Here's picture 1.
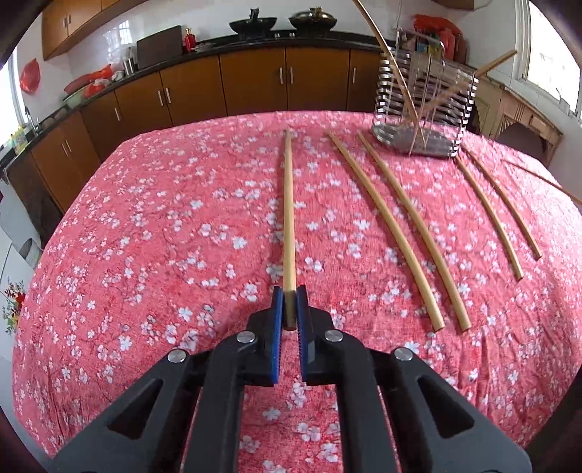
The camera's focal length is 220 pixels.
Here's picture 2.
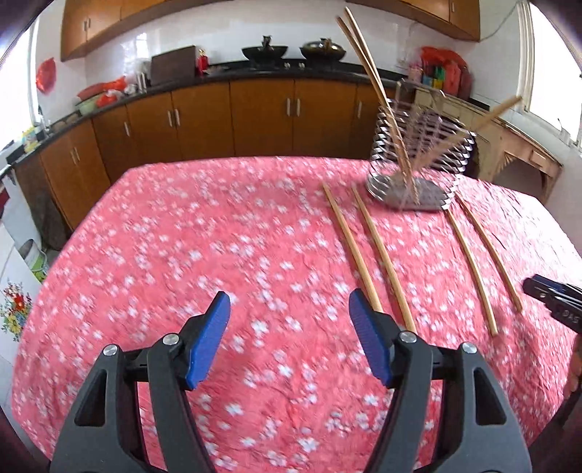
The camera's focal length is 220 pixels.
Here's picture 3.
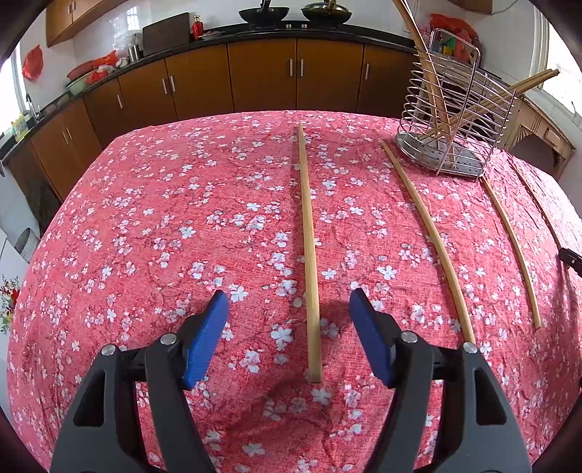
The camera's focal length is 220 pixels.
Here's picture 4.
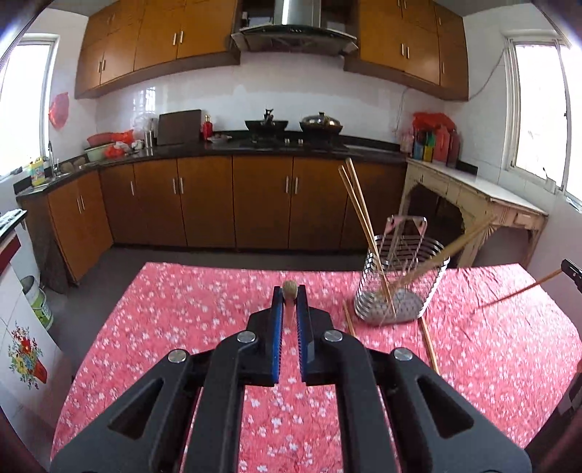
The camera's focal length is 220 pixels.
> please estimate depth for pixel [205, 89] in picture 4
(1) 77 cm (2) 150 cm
(2) 150 cm
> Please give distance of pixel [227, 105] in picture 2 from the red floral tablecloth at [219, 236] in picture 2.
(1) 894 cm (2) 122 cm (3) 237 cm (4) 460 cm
(2) 122 cm
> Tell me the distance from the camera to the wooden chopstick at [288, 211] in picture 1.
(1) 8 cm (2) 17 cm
(2) 17 cm
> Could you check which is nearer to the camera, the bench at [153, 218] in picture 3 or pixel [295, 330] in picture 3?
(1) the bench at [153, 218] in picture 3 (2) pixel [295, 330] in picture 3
(2) pixel [295, 330] in picture 3
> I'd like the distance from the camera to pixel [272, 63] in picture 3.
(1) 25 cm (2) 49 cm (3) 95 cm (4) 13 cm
(3) 95 cm
